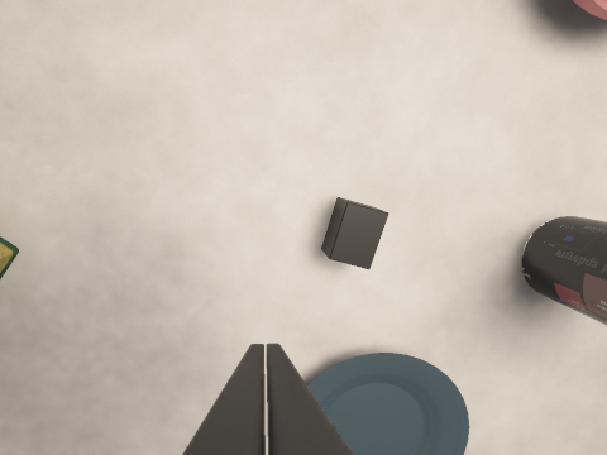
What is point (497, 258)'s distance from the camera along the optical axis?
30.1 cm

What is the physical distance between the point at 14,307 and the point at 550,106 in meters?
0.433

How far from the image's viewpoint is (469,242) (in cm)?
29.5

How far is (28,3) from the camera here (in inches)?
8.66

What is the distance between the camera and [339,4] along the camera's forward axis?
0.815 ft

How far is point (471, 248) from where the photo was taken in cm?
29.7

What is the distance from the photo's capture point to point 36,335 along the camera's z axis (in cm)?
26.2

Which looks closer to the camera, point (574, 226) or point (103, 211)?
point (103, 211)

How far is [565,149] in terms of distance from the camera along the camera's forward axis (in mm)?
291

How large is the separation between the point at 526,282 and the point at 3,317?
0.414 metres

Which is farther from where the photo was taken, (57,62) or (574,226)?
(574,226)

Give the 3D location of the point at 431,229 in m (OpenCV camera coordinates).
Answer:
(0.098, 0.002, 0.289)

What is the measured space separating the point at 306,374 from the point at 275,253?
10.8 cm

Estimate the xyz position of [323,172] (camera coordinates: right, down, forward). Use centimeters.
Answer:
(1.4, -4.1, 26.9)

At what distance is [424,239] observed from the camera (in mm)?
290

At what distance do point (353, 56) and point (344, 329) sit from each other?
207mm
